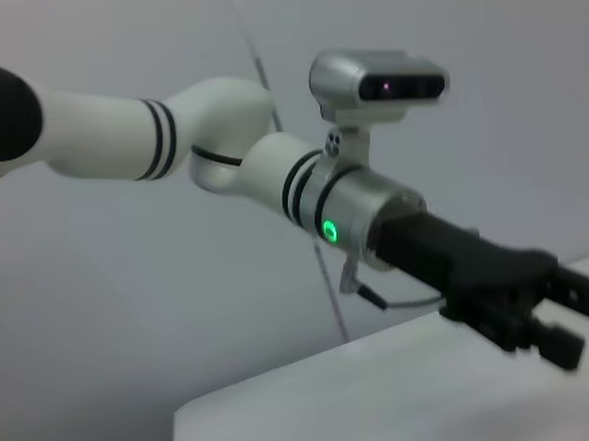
Does the camera see the spot at <260, 239> from a shorter distance than the spot at <241, 100>? Answer yes or no.
no
Any idea how far the spot at <389, 321> is from the spot at <104, 236>? Use a full sentence.
A straight line from the spot at <389, 321> to the spot at <104, 236> would be 13 in long.
In this picture, how far from the camera is the spot at <68, 192>? Use a full sentence.
Along the camera's viewing axis, the spot at <68, 192> is 34 in out.
Distance of the spot at <389, 321> from the lens? Tell me briefly.
The camera depth at the spot at <389, 321> is 36 in.
how far away is the spot at <191, 256> from the spot at <389, 140>
Use a full sentence.
distance from the spot at <389, 140> to the spot at <191, 256> is roughly 10 in
Can you tell how far the spot at <389, 140> is from the camera? Use a full sentence.
From the viewpoint of this photo, the spot at <389, 140> is 35 in away.
Can you tell if the spot at <104, 236> is more than 67 in away from the camera? Answer yes or no.
no
